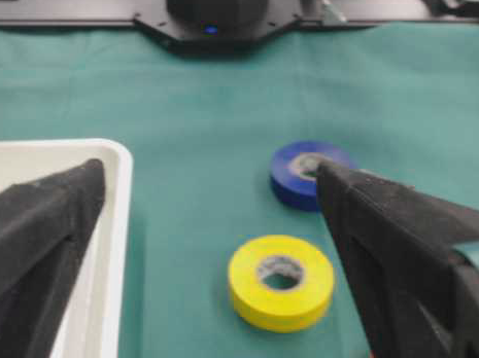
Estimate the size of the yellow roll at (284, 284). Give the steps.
Physical size ≈ 7.4 cm
Opposite edges: (229, 284), (334, 284)
Size in the image = 334 − 229 = 105 px
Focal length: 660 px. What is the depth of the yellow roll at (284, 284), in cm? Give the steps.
Distance from the camera = focal length × physical size ÷ size in the image = 660 × 7.4 ÷ 105 = 46.5 cm
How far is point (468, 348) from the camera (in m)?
0.093
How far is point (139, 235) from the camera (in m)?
0.525
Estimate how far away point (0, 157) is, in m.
0.544
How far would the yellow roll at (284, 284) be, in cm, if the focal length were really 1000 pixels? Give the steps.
Distance from the camera = focal length × physical size ÷ size in the image = 1000 × 7.4 ÷ 105 = 70.5 cm
